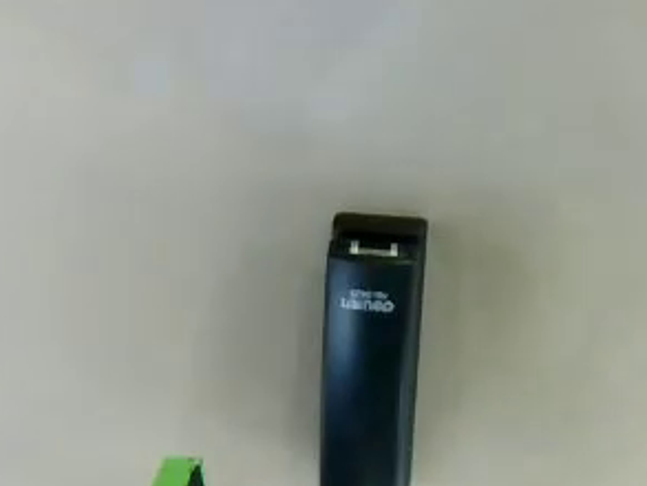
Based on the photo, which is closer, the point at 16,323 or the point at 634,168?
the point at 634,168

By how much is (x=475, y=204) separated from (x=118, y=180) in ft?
0.455

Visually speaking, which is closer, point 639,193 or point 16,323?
point 639,193

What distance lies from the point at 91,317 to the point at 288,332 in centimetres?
9.1

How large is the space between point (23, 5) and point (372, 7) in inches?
5.36

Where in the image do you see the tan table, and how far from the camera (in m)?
(43,226), 0.330 m

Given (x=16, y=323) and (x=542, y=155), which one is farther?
(x=16, y=323)

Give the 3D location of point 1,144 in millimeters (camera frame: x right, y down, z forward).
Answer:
(-135, -40, 318)

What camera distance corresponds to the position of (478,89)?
0.854 ft

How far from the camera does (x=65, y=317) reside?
34.8cm

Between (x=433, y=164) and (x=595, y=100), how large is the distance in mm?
60

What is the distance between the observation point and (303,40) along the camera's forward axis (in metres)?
0.269

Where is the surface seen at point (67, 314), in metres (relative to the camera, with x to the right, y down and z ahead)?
(-0.114, 0.032, 0.346)

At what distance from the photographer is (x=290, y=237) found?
0.990 ft

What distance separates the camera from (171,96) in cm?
28.9

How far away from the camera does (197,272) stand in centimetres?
32.0

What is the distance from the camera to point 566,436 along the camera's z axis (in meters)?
0.309

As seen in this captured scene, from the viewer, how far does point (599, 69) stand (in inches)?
9.72
